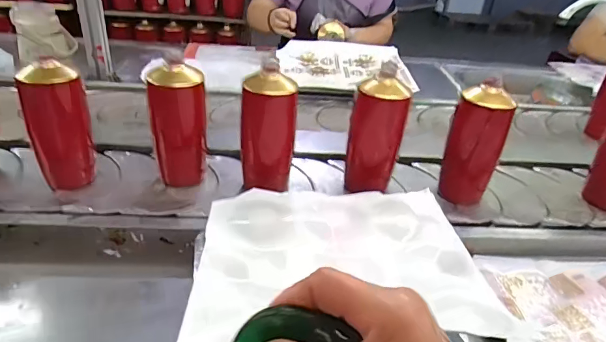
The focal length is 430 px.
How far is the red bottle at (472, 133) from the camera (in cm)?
67.4
